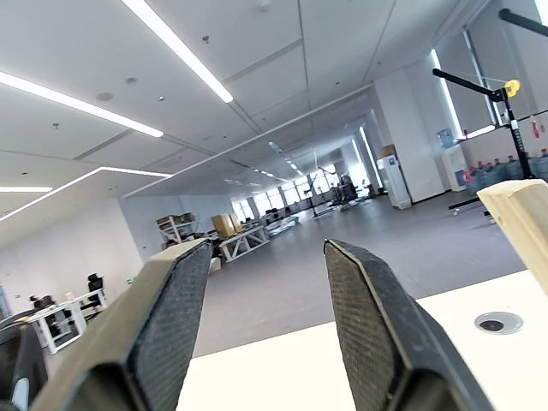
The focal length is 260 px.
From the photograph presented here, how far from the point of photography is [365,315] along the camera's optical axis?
0.211ft

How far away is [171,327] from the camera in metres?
0.066

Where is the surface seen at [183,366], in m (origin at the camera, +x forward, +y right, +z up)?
(0.074, -0.025, -0.040)

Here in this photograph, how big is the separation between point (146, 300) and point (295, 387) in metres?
0.428

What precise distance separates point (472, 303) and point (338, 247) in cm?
49.8

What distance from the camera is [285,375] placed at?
44.8 centimetres

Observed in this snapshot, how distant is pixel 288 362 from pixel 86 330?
0.488 meters

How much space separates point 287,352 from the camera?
51.3 cm

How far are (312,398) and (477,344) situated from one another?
0.241m

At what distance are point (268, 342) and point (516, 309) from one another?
1.445 feet

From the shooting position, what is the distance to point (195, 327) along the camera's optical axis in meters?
0.083

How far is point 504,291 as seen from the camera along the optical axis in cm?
44.1

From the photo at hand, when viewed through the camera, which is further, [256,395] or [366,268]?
[256,395]

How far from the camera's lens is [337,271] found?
8.5 centimetres

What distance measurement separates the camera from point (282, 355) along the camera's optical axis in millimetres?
509

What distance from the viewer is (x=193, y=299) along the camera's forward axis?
0.268 ft

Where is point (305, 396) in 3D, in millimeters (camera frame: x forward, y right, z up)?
(383, 46, -253)

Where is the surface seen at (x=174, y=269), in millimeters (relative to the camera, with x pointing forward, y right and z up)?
(69, -26, -12)

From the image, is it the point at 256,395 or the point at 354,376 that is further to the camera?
the point at 256,395

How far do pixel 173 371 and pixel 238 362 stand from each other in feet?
1.760
